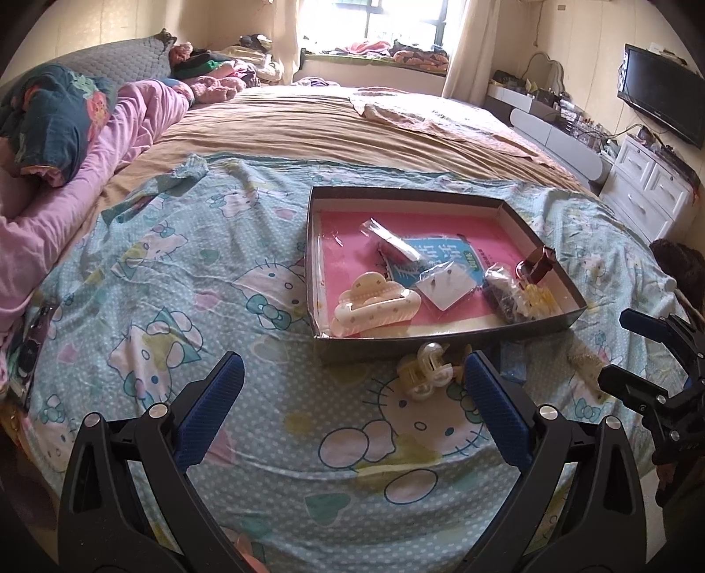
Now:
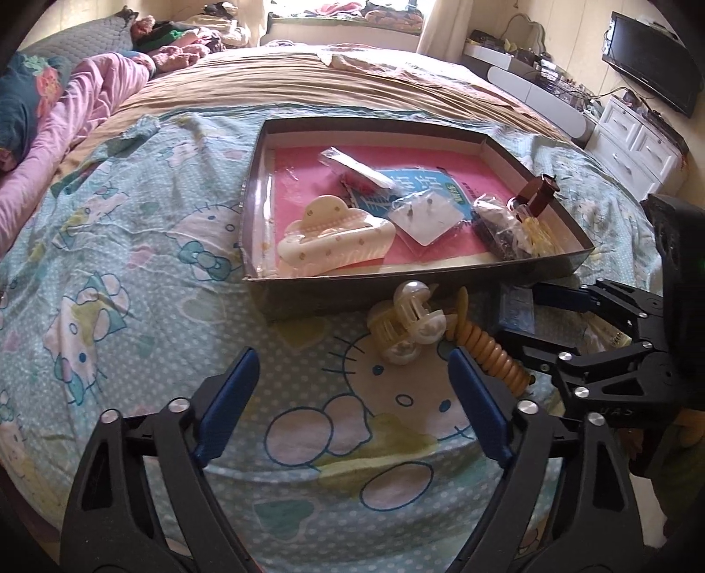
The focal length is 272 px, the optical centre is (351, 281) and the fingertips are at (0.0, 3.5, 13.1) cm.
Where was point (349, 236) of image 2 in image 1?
[386, 305]
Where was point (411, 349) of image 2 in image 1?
[427, 390]
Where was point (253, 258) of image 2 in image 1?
[315, 318]
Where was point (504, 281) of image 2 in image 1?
[503, 339]
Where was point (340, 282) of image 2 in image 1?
[380, 342]
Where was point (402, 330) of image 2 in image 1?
[422, 376]
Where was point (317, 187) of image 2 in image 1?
[358, 255]
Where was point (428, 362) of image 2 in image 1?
[439, 399]
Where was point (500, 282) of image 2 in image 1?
[500, 340]
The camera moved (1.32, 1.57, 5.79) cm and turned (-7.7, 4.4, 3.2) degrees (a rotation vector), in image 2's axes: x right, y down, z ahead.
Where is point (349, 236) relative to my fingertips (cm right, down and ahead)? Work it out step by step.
Same point in image 1: (386, 305)
Lens distortion: small
With the camera's turn undone = (386, 305) rotated by (7.7, -4.4, -3.2) degrees = (365, 267)
Shift in y = 267 - 236 = 31 px
Pixels from centre = 267 - 281 = -14 px
Depth = (focal length * move down - pixels from centre * move ahead) / shift = (272 * 1.57 - (-14) * 5.79) / 31 = (427.04 - (-81.06)) / 31 = 508.1 / 31 = 16.4 cm
Right of the camera = (x - centre x) * depth / focal length = (349 - 351) * 16.4 / 272 = -0.1 cm
Down from the camera = (y - centre y) * depth / focal length = (236 - 281) * 16.4 / 272 = -2.7 cm
From the fingertips = (right, down, depth) - fingertips = (-0.1, -2.7, 16.4) - (0.0, 3.5, 13.1) = (-0.1, -6.2, 3.3) cm
Would the fingertips close on that exact spot? no
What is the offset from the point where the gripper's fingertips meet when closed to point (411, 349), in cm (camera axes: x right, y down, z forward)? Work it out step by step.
Same point in image 1: (427, 390)
Lens distortion: small
With the camera's turn undone = (427, 390) rotated by (7.7, -4.4, -3.2) degrees = (407, 344)
Shift in y = 344 - 349 = -5 px, too small to triangulate
Depth ~ 13.7 cm
Right of the camera ~ 3.1 cm
Down from the camera ~ 3.6 cm
From the fingertips = (right, down, depth) - fingertips = (3.1, 3.6, 13.7) - (0.0, 3.5, 13.1) = (3.1, 0.1, 0.6) cm
Would the fingertips close on that exact spot? maybe
